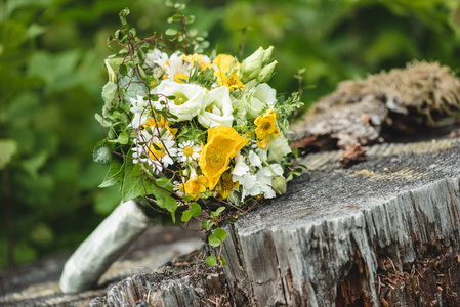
The distance of the white lisianthus flower at pixel (182, 98) from the bouquet stem wrap at pixel (103, 247) is about 25.0 cm.
As far as I can tell, the bouquet stem wrap at pixel (103, 247) is 81.9 cm from the camera.
The white lisianthus flower at pixel (182, 98) appears at a camera distance of 68.3 cm.
Measured point to point, the point at (458, 203) and the wedding bouquet at pixel (191, 130) are 29.3 cm apart.
The wedding bouquet at pixel (191, 130) appears at a camera distance of 69.0 cm.
Comparing how far the point at (419, 127) and the point at (418, 261) are from the camera, the nearer is the point at (418, 261).
As far as I can tell, the point at (207, 75) is 71.8 cm from the camera.
